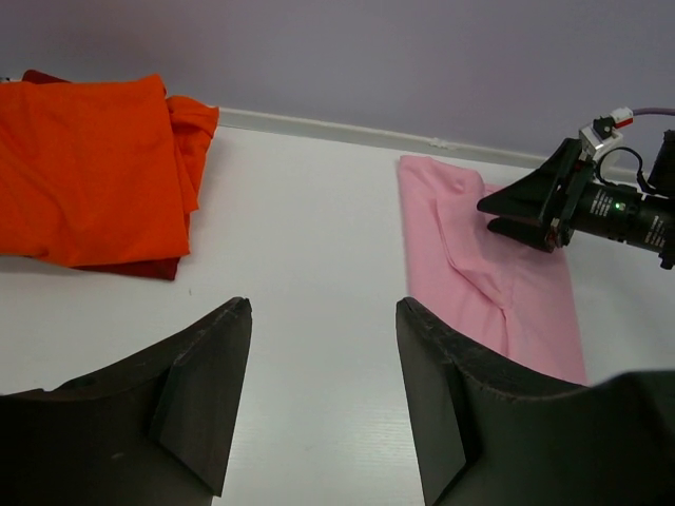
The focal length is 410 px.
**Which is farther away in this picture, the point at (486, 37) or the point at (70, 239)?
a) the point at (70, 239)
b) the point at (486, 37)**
b)

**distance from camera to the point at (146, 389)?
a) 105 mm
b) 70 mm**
b)

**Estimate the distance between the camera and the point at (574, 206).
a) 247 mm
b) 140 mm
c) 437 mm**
c)

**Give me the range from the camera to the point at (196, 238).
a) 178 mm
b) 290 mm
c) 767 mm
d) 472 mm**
d)

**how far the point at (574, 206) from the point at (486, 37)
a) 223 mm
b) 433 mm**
a)

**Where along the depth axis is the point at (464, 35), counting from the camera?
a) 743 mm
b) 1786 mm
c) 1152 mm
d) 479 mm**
d)

